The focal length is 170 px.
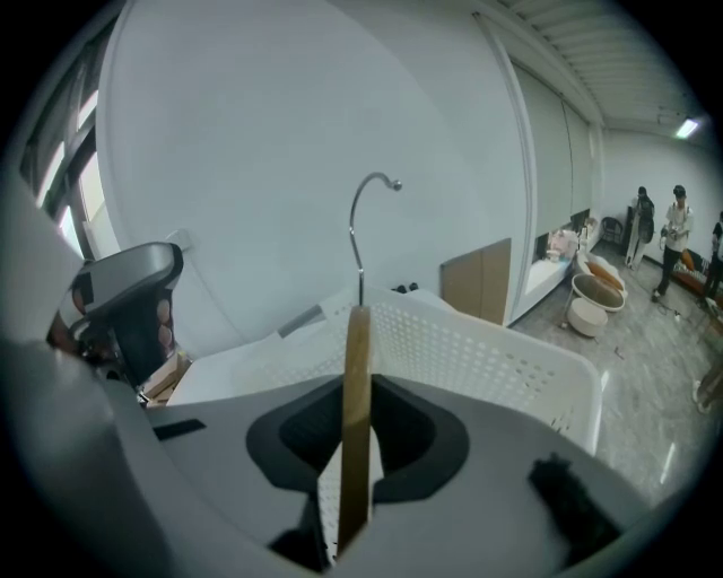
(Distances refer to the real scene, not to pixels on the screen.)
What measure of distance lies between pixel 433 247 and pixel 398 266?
0.675ft

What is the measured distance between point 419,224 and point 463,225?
0.278 metres

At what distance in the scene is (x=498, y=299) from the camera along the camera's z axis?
43.99 inches

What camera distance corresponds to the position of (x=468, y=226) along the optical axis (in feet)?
2.619

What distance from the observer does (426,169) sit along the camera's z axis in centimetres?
62.1

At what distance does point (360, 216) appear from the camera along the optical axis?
642 mm

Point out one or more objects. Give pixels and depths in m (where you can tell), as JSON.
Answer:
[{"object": "hook", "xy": [354, 209]}, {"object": "basket", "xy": [486, 351], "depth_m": 0.168}]

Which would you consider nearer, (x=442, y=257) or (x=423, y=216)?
(x=423, y=216)

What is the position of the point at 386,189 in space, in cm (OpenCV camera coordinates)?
(8.6, -39.9, 61.9)

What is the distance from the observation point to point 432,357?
0.251 m

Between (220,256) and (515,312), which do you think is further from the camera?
(515,312)

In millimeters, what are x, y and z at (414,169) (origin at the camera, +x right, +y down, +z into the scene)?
(202, -495, 610)

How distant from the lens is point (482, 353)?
0.569ft

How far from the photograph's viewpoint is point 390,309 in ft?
0.924

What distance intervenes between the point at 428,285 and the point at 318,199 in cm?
67.8

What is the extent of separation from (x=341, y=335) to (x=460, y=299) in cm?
91.9

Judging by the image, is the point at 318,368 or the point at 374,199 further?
the point at 374,199

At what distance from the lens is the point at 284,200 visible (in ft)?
1.795
